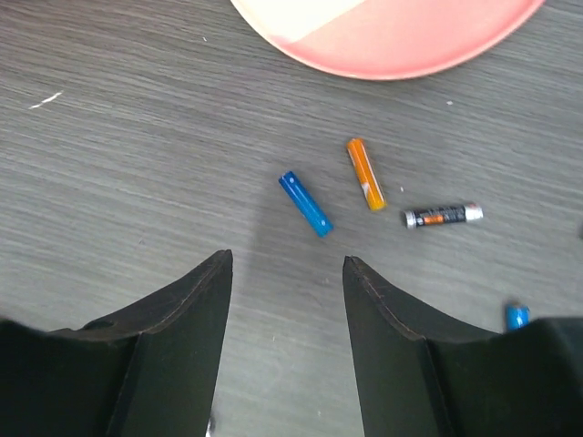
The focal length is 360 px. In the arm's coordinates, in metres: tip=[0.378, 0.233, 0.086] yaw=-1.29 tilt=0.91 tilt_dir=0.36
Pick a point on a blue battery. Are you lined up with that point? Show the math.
Blue battery: at (290, 182)
Going straight down, the gripper lands at: (300, 251)
Error right in the picture ≈ -0.005 m
Error up in the picture ≈ 0.041 m
Picture right, in the arm's axes = (cos(yaw), sin(yaw)) = (cos(-1.29), sin(-1.29)) = (0.277, -0.961)
Picture up, in the arm's axes = (-sin(yaw), cos(yaw)) = (0.961, 0.277)
Move = error right * picture right + error up * picture up = -0.005 * (0.277, -0.961) + 0.041 * (0.961, 0.277) = (0.038, 0.016) m
New position = tip + move = (0.378, 0.233) + (0.038, 0.016) = (0.416, 0.249) m
Length of the move = sqrt(0.038^2 + 0.016^2) = 0.041 m
Lined up (within 0.02 m)? 0.041 >= 0.02, so no
